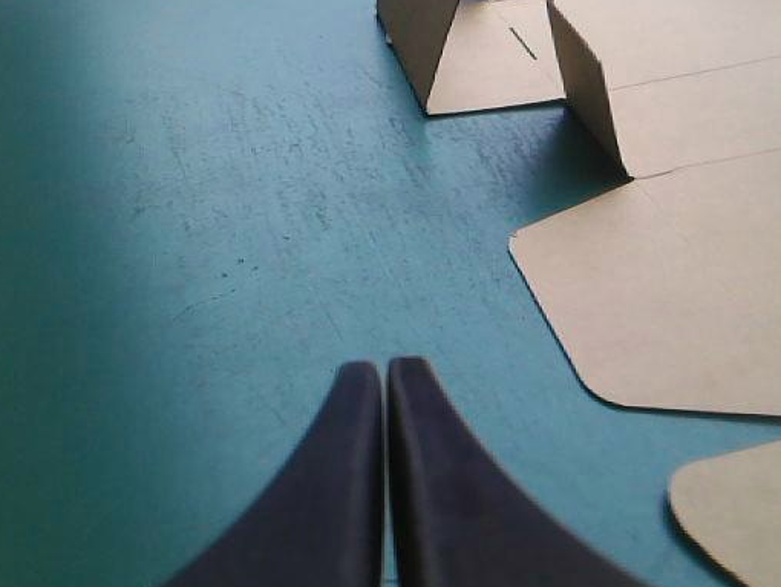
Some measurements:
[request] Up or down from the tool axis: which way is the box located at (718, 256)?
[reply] down
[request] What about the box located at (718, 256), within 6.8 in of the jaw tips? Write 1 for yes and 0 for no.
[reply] 0
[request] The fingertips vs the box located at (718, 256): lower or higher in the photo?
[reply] lower
